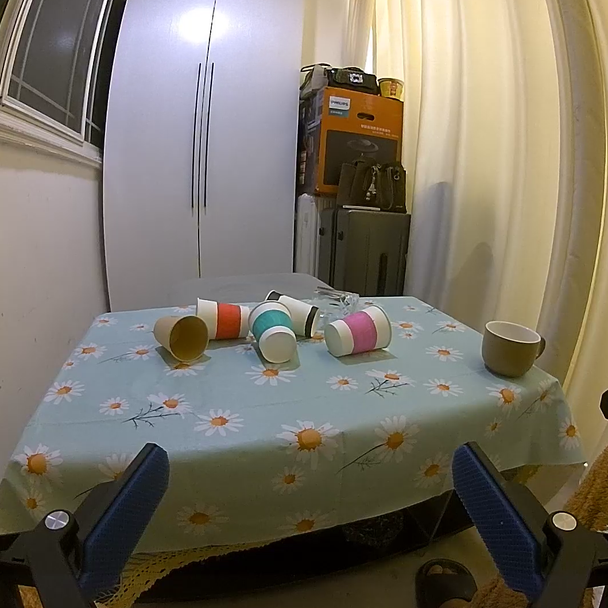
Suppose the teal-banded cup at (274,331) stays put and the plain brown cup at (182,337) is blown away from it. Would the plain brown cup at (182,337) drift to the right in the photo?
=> No
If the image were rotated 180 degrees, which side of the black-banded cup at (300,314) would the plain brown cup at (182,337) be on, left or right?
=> Right
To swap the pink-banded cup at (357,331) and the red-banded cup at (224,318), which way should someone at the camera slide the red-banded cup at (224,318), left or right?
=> Right
